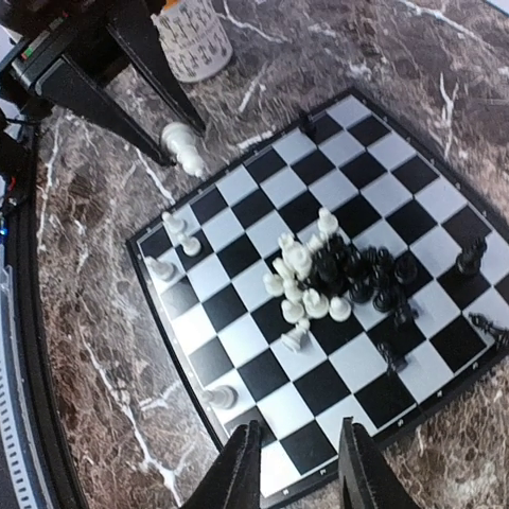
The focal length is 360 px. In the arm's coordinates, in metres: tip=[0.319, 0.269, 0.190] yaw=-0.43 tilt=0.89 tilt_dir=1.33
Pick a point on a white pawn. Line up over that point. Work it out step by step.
White pawn: pixel (340, 308)
Spot straight below the gripper: (352, 420)
Offset right in the picture ≈ -0.002 m
Offset up in the picture ≈ 0.077 m
Picture right, in the arm's axes = (cos(yaw), sin(yaw)) = (cos(-0.43), sin(-0.43)) = (0.909, -0.417)
Picture up, in the arm's axes = (-sin(yaw), cos(yaw)) = (0.417, 0.909)
Move = offset right · picture right + offset up · picture up = -0.002 · (0.909, -0.417) + 0.077 · (0.417, 0.909) = (0.030, 0.071) m
Goal = tip + move = (0.319, 0.269) + (0.030, 0.071) = (0.349, 0.340) m
Length of the move = √(0.030² + 0.071²) = 0.077 m
Lined up before the move (within 0.02 m)? 0.077 ≥ 0.02, so no
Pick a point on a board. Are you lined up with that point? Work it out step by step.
Board: pixel (395, 198)
Spot straight below the gripper: (352, 420)
Offset right in the picture ≈ 0.045 m
Offset up in the picture ≈ 0.167 m
Picture right, in the arm's axes = (cos(yaw), sin(yaw)) = (cos(-0.43), sin(-0.43)) = (0.909, -0.417)
Picture up, in the arm's axes = (-sin(yaw), cos(yaw)) = (0.417, 0.909)
Move = offset right · picture right + offset up · picture up = 0.045 · (0.909, -0.417) + 0.167 · (0.417, 0.909) = (0.111, 0.133) m
Goal = tip + move = (0.319, 0.269) + (0.111, 0.133) = (0.430, 0.402) m
Length of the move = √(0.111² + 0.133²) = 0.173 m
Lined up (within 0.02 m)? 0.173 ≥ 0.02, so no
